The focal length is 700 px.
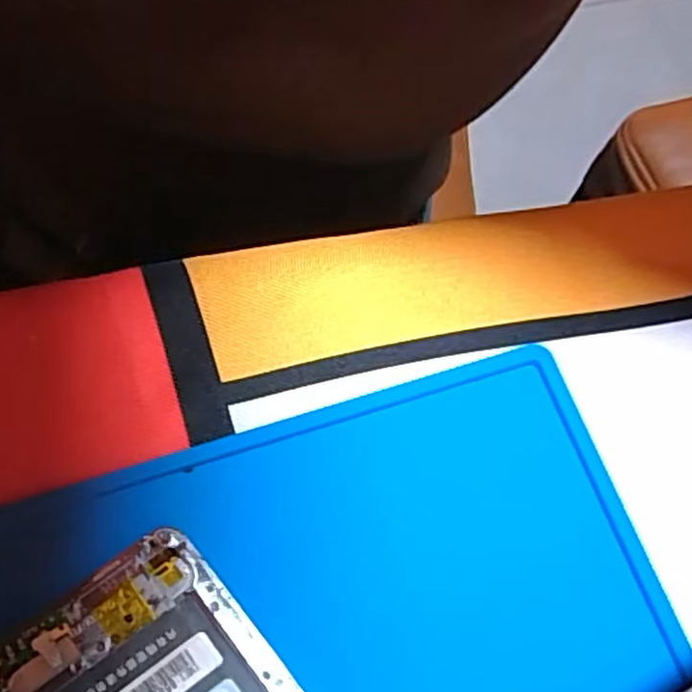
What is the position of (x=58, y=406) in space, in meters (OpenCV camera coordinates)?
(-0.089, 0.018, 0.207)

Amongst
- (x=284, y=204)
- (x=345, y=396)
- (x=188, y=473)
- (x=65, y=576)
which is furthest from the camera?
(x=284, y=204)

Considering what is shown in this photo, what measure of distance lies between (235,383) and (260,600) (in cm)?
6.8

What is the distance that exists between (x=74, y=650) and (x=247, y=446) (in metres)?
0.078

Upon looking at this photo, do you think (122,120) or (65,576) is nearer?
(65,576)

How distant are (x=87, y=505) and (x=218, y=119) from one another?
16.9 cm

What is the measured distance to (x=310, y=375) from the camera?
0.742ft

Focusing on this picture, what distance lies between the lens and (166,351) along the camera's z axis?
0.222 meters

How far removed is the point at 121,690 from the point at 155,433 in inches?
3.03

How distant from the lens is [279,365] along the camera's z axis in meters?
0.225

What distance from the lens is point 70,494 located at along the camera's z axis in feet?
0.631

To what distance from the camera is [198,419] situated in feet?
0.703

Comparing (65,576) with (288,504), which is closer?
(65,576)

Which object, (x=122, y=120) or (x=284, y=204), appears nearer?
(x=122, y=120)

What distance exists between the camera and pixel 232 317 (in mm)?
230

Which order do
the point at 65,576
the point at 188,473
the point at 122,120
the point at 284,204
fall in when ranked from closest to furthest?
the point at 65,576 → the point at 188,473 → the point at 122,120 → the point at 284,204

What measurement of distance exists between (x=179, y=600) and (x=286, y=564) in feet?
0.110

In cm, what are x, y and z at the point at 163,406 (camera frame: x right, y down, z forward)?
(-5.7, 1.8, 21.4)

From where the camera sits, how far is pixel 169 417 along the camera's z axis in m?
0.213

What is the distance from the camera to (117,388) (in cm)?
21.4

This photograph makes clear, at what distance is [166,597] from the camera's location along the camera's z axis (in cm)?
18.2

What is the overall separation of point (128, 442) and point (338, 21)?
0.439 feet

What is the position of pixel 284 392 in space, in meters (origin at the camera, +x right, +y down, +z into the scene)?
(-0.020, 0.015, 0.222)
